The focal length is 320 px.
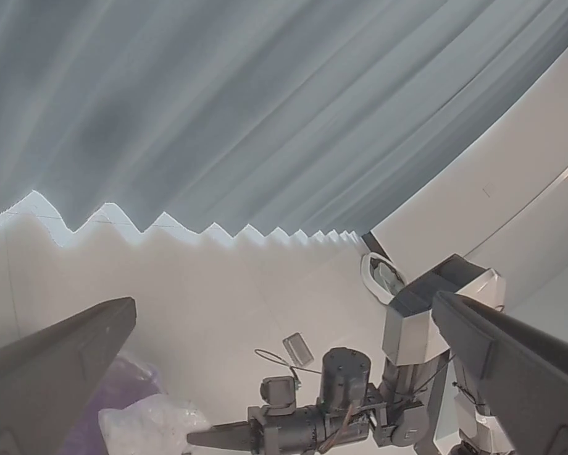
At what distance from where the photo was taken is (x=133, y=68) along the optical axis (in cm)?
49.6

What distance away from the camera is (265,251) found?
1.357 meters

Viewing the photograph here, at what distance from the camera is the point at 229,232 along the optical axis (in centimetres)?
119.8

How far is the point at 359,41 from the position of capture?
0.649 m

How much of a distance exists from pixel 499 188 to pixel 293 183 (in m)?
1.658

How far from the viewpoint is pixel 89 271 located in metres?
0.728

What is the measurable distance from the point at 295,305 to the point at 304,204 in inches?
15.87

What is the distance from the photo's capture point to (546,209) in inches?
70.43

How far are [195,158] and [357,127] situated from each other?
523 mm

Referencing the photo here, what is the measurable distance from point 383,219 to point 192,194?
68.89 inches

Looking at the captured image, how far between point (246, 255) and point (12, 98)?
960 mm

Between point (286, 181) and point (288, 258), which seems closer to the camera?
point (286, 181)

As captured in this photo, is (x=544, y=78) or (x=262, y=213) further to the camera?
(x=544, y=78)

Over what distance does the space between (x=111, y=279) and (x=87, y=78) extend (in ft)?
1.678

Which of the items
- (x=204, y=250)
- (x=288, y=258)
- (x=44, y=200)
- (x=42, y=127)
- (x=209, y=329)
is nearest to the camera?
(x=42, y=127)

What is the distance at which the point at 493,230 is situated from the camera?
1.985 metres

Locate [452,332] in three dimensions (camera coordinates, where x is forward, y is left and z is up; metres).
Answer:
(0.092, -0.051, -0.034)

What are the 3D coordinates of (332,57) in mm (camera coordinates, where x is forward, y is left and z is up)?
(662, -115, 386)

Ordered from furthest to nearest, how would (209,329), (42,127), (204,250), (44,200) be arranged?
(204,250) → (209,329) → (44,200) → (42,127)

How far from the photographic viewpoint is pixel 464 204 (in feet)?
6.774

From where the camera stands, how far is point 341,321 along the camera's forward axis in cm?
145.6

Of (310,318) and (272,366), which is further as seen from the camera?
(310,318)

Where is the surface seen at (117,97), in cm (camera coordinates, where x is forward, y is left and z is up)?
(53.6, 32.5, 23.6)
